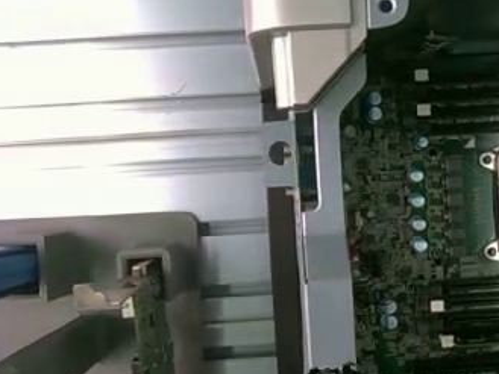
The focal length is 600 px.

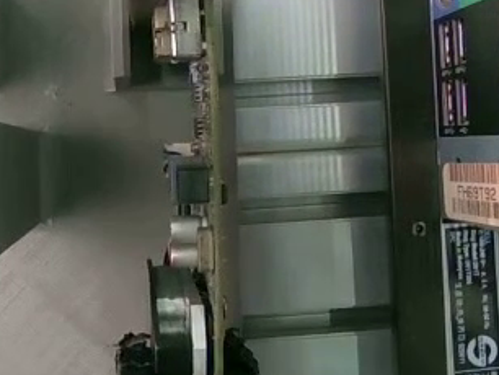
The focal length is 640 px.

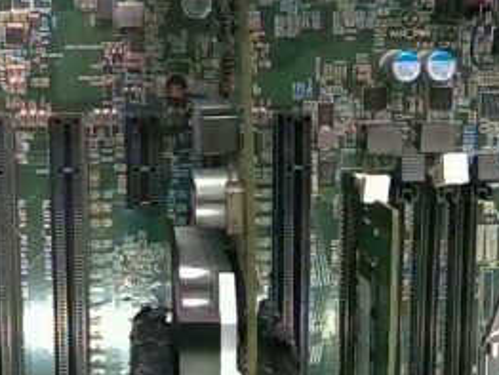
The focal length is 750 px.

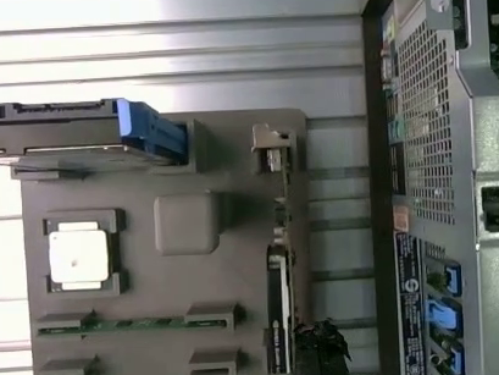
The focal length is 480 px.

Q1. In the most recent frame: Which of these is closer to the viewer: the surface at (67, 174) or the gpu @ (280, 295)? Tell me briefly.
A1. The gpu @ (280, 295).

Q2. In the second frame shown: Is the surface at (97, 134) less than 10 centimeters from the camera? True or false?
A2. false

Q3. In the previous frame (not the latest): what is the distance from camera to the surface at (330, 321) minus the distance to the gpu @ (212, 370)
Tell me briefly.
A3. by 8.9 centimeters

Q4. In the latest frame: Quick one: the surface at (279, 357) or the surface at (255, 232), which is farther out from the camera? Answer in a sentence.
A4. It's the surface at (255, 232).

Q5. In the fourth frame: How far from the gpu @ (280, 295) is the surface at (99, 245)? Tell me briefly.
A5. Around 14.6 centimeters, point to point.

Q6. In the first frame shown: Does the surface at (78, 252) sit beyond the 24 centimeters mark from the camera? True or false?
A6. true

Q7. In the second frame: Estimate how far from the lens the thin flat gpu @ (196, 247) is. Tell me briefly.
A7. 14.7 centimeters.

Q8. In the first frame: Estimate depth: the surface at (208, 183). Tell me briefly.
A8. Approximately 38.2 centimeters.

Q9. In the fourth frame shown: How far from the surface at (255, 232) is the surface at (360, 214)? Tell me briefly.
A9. roughly 8.3 centimeters

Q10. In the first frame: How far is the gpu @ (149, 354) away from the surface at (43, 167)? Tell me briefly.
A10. ~15.0 centimeters

